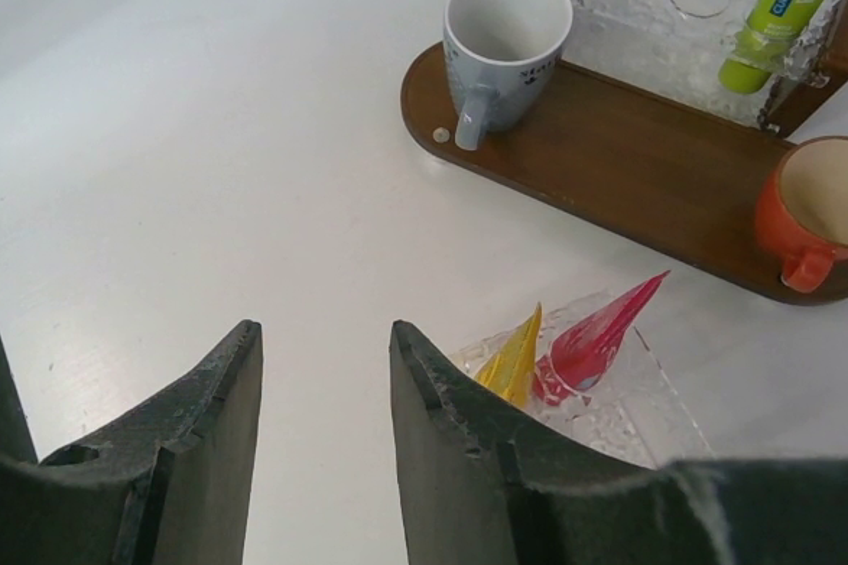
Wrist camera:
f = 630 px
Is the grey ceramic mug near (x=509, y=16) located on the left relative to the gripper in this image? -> No.
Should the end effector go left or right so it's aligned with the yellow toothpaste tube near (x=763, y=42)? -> Right for the yellow toothpaste tube near (x=763, y=42).
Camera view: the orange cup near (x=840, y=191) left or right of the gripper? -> Pretty sure it's right.
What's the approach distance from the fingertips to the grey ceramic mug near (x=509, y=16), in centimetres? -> Approximately 26.0 cm.
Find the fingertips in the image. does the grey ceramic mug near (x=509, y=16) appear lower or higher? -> The grey ceramic mug near (x=509, y=16) is higher in the image.
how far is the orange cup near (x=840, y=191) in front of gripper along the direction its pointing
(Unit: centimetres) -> 15.3 cm in the pointing direction.
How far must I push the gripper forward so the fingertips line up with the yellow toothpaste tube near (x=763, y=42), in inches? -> 9.9 in in the pointing direction.
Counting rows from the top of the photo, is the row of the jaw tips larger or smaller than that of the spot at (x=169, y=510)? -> The row number is smaller for the jaw tips.
